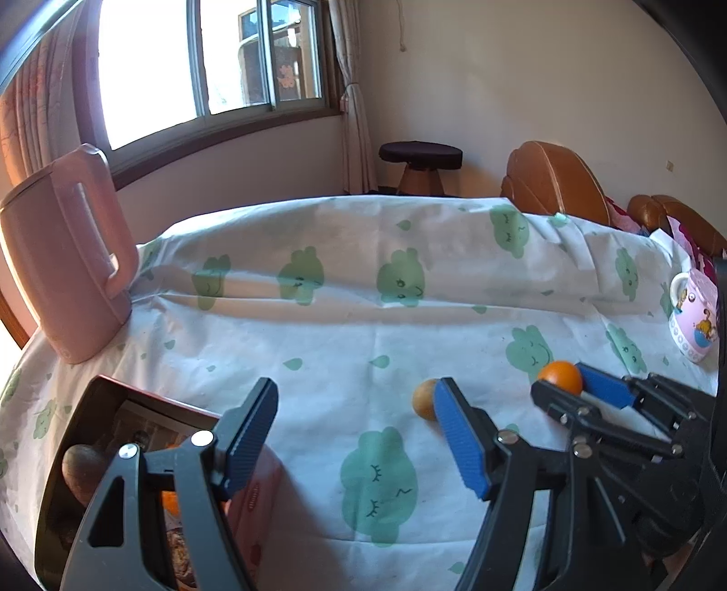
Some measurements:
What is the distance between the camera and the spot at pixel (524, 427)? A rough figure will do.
15 centimeters

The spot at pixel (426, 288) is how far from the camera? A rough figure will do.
25 centimeters

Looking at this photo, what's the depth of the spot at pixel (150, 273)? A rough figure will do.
27 centimeters

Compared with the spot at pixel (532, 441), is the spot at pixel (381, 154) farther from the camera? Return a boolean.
True

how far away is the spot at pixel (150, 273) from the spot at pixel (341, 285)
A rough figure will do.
24 centimeters

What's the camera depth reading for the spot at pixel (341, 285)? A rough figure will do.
25 centimeters

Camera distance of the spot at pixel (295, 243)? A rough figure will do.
26 centimeters

